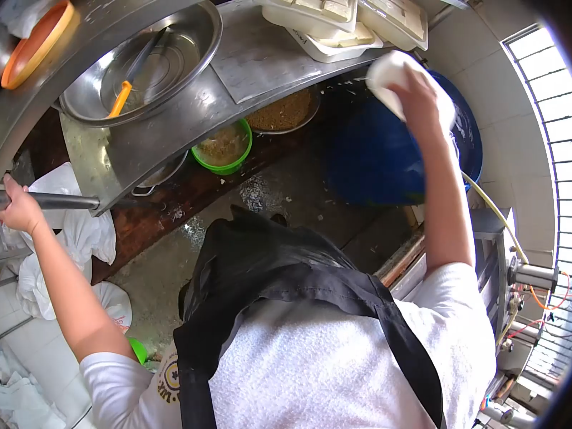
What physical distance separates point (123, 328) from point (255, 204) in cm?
139.7

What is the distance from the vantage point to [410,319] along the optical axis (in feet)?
0.615

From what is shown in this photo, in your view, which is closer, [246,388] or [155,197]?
[246,388]

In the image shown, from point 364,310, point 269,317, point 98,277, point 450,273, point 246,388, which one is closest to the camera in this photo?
point 246,388

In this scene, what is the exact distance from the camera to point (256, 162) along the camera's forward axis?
1329 millimetres

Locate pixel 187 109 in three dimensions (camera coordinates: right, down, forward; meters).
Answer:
(-0.276, -0.306, 0.536)

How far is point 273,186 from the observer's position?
4.629ft

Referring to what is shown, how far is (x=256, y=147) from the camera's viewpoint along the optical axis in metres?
1.316

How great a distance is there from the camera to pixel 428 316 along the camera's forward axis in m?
0.186

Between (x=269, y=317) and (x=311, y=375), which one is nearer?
(x=311, y=375)

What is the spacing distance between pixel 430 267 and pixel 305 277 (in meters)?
0.296

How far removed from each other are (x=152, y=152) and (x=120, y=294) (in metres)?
1.278

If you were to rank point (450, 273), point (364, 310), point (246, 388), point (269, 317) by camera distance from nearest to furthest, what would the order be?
1. point (246, 388)
2. point (364, 310)
3. point (269, 317)
4. point (450, 273)

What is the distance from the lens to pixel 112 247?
1059 millimetres

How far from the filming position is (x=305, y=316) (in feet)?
0.677

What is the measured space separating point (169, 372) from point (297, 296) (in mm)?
156

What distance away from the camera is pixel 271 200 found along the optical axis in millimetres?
1432

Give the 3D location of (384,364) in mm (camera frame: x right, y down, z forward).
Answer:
(89, 127, 143)

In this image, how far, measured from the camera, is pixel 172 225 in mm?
1220

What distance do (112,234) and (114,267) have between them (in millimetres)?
223

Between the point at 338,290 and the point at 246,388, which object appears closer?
the point at 246,388

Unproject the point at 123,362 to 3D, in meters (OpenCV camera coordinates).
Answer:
(-0.205, 0.194, 0.177)

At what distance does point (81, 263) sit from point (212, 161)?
96.5 cm
